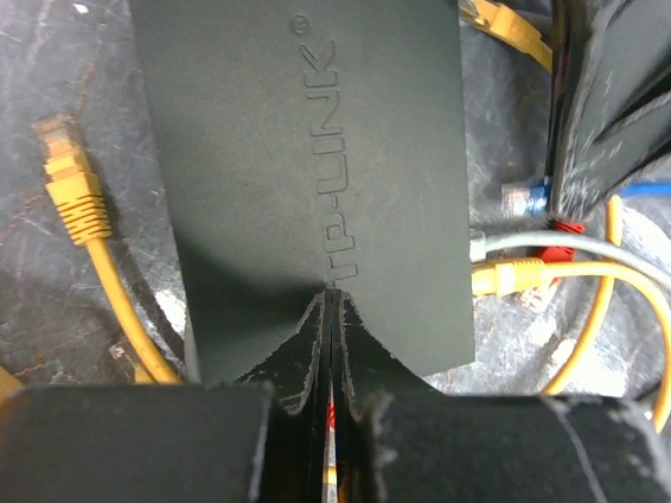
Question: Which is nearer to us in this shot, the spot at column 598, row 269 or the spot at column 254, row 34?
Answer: The spot at column 254, row 34.

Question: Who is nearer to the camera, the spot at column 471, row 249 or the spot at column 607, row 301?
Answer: The spot at column 471, row 249.

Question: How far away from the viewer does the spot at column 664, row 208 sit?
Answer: 8.6in.

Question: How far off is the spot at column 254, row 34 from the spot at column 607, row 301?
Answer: 7.3in.

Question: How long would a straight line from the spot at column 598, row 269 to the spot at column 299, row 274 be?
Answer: 5.2in.

